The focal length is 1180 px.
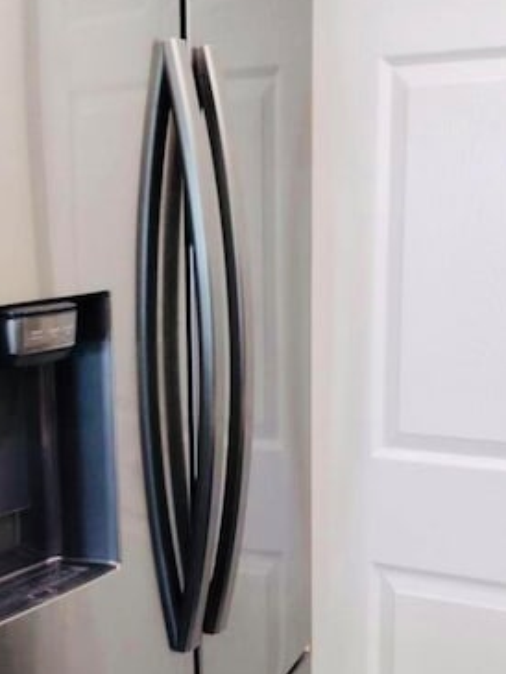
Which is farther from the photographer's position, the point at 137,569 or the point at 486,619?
the point at 486,619

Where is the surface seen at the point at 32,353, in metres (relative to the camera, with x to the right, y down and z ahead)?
(-0.21, 0.02, 1.11)

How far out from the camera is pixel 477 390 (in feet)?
5.68

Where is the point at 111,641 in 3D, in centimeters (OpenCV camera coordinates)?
(-15, 33, 124)

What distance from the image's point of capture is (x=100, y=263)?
1.19 meters

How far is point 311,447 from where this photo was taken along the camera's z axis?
5.96 feet

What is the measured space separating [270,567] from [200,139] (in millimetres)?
617

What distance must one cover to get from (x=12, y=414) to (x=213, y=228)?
0.30 meters

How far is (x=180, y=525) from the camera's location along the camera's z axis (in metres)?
1.33

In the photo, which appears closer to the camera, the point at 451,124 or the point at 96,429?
the point at 96,429

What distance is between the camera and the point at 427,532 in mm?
1789

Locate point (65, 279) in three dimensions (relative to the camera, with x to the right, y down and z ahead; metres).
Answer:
(-0.18, -0.06, 1.15)

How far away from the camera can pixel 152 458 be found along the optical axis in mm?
1276

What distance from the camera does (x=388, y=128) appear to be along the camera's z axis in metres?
1.75

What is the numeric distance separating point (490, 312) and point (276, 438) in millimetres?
361

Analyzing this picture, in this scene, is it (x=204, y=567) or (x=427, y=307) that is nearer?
(x=204, y=567)

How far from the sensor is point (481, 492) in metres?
1.75

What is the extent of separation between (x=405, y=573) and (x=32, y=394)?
81 centimetres

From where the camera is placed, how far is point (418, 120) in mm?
1728

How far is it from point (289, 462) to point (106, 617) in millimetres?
492

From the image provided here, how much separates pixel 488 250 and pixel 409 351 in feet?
0.60
